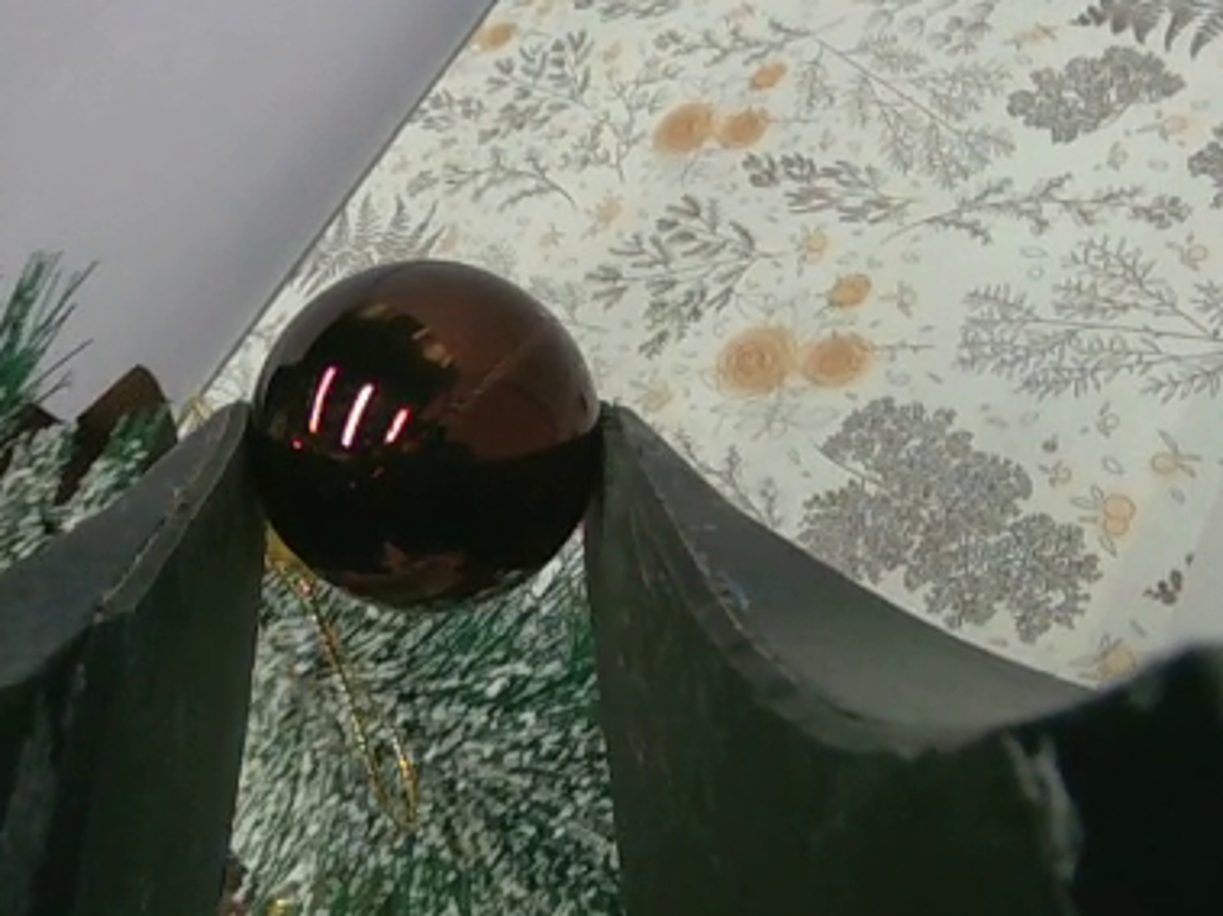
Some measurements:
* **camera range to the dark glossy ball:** 11.8 cm.
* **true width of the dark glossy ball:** 3.5 cm.
